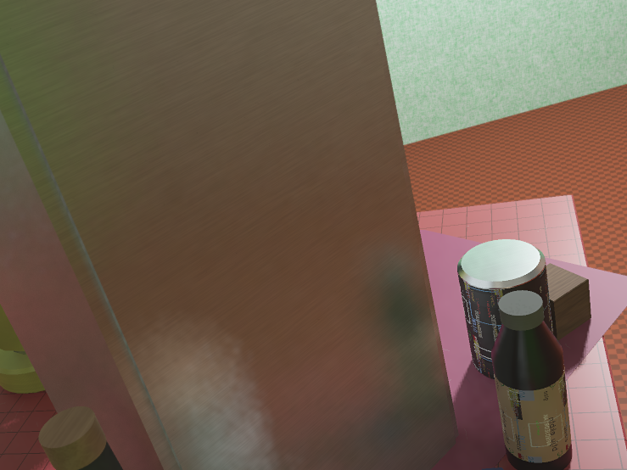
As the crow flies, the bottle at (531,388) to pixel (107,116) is 35.2 centimeters.
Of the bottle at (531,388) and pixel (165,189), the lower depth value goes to pixel (165,189).
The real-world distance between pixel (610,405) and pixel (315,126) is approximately 36.6 centimeters.
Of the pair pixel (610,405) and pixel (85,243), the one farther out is pixel (610,405).
